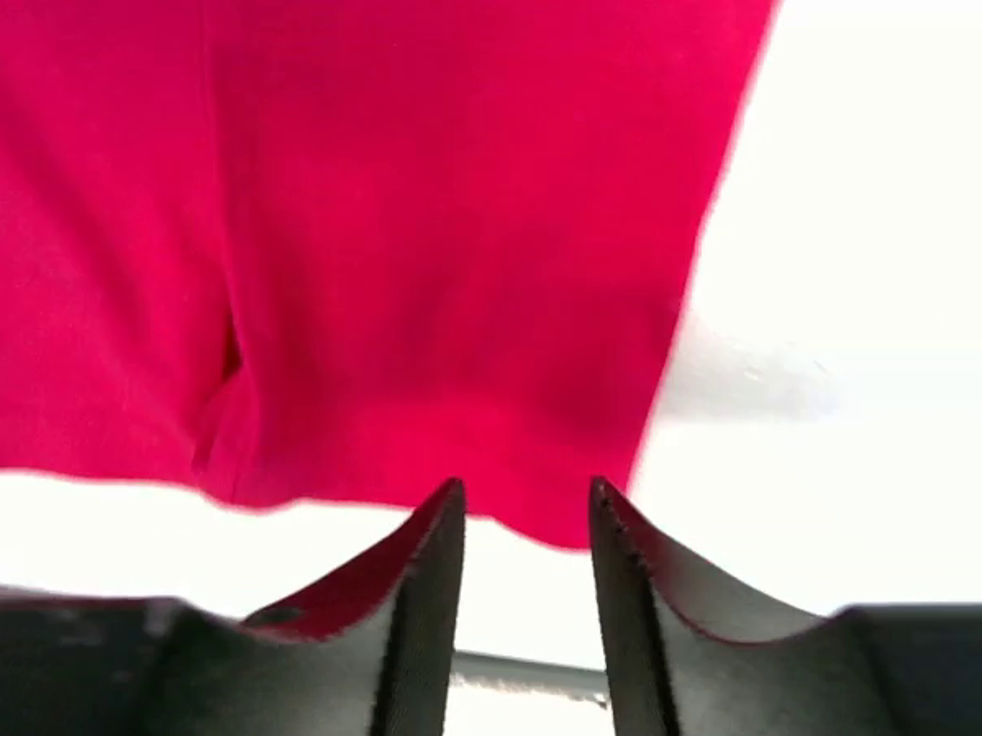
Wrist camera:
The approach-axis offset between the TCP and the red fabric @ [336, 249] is 5.0 cm.
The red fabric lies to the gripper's left.
